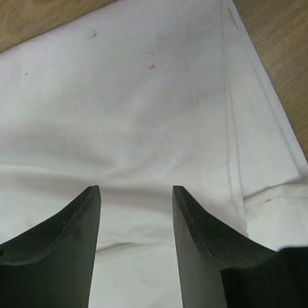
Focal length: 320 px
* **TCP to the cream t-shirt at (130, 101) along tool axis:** 2.4 inches.
